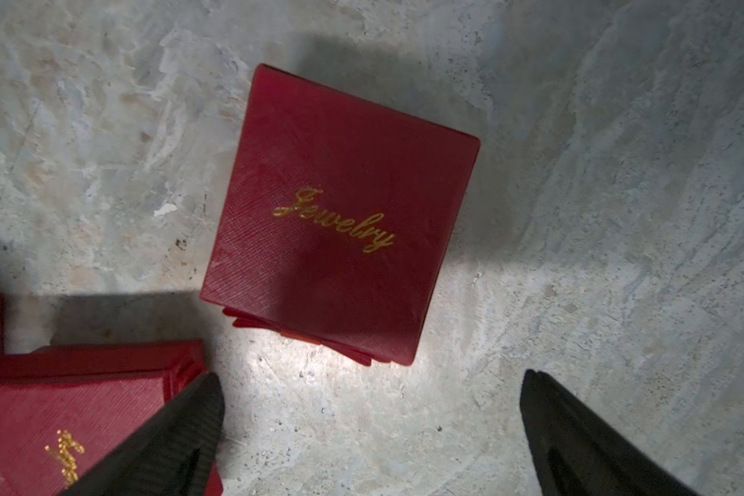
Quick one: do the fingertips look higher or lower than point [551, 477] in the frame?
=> Higher
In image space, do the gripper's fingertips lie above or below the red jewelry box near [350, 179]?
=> Below
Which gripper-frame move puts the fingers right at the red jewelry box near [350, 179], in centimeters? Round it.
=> Left 1 cm, then up 5 cm, then forward 4 cm
